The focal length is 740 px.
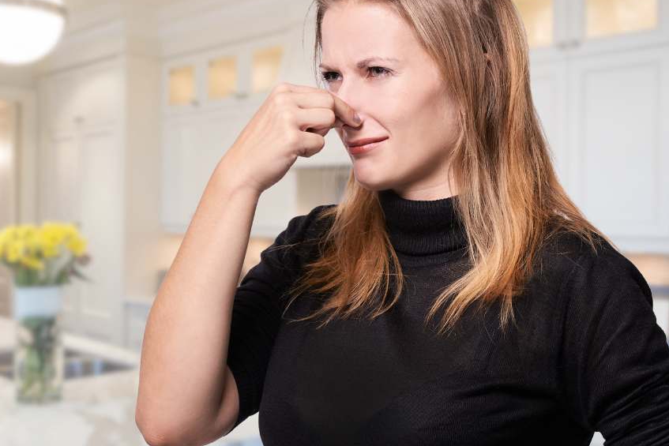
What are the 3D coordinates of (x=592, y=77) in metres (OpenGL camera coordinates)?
(0.98, 0.55, -2.77)

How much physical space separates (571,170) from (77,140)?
3.68 meters

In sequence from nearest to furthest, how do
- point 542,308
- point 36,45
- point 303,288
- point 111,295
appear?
point 542,308 → point 303,288 → point 36,45 → point 111,295

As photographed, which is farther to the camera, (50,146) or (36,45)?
(50,146)

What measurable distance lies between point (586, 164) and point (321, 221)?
205 cm

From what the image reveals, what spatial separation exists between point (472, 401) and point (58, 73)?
538 cm

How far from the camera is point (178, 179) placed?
483 cm

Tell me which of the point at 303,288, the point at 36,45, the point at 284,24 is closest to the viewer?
the point at 303,288

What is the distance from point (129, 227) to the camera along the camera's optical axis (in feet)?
15.8

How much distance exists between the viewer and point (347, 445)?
75cm

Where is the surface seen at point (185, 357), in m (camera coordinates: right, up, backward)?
(-0.16, -0.14, -0.78)

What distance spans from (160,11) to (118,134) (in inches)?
33.2

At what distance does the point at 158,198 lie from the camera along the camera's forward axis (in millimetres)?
5021

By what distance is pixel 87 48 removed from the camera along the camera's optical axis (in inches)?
201

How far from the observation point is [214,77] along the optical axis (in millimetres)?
4650

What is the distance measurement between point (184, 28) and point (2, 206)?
2226mm

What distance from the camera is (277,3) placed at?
13.5 feet

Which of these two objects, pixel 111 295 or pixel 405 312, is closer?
pixel 405 312

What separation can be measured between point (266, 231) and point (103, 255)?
140 centimetres

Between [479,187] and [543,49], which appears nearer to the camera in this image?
[479,187]

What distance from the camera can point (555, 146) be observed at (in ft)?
9.37

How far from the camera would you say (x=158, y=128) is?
497 centimetres

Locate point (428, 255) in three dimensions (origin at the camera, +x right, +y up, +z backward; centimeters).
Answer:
(11, -4, -84)
